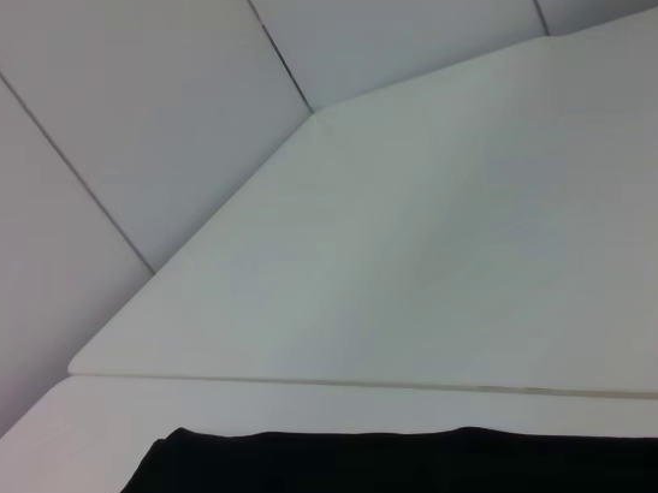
- How far back from the lens is the point at [614, 65]? I need it in millimetres. A rough figure will do.
- 735 mm
- Check which of the point at [612, 211] and the point at [255, 265] is farther from the camera.
- the point at [255, 265]
- Which one is closer up, the point at [399, 249] or the point at [30, 135]?
- the point at [399, 249]
- Estimate depth: the point at [162, 137]. I need it in millimetres. A rough figure will do.
- 981 mm
- What's the camera's distance to the point at [190, 438]? I need it in millimetres. A rough figure will do.
- 569 mm
